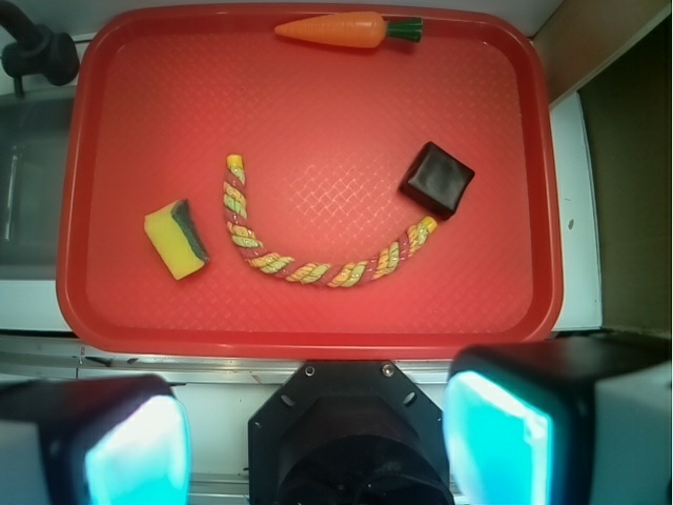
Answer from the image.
Taking depth into account, the sponge near (177, 238) and the faucet near (37, 54) are 223 mm apart.
The z-distance from the camera to the carrot near (347, 27) is 293 mm.
From the viewpoint of this photo, the block near (436, 179) is 275 mm away.
